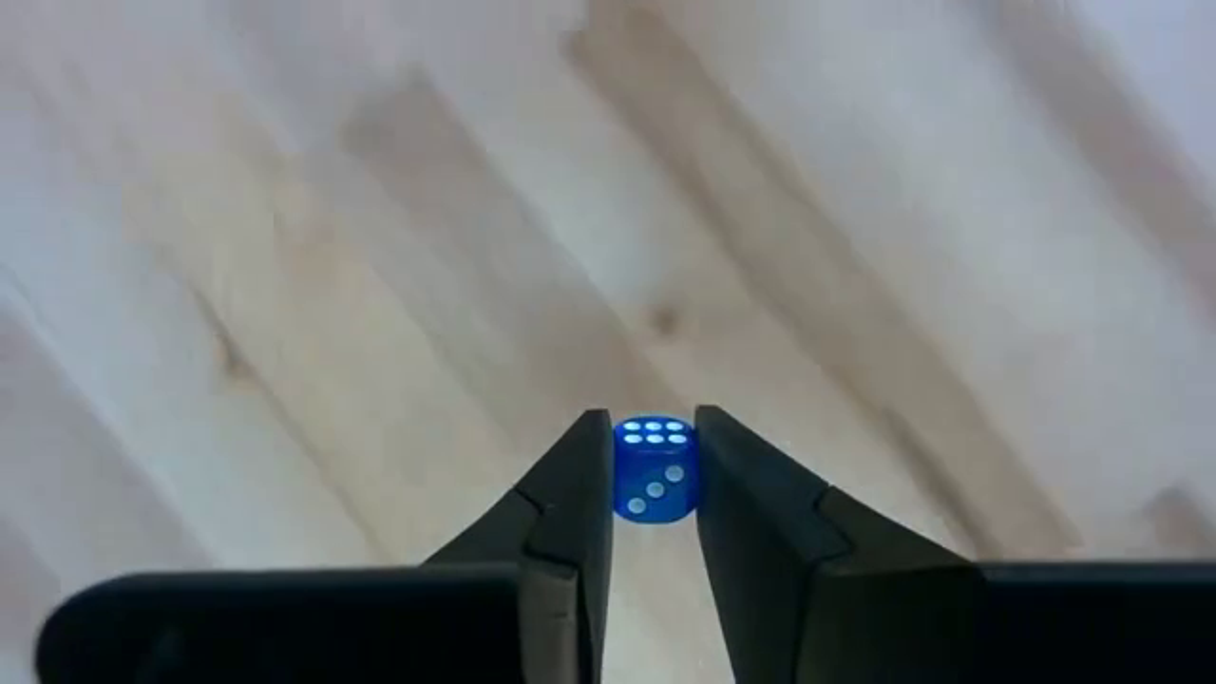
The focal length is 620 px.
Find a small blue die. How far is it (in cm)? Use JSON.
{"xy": [656, 493], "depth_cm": 10.0}
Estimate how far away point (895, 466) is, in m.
0.158
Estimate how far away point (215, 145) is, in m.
0.165
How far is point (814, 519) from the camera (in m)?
0.067
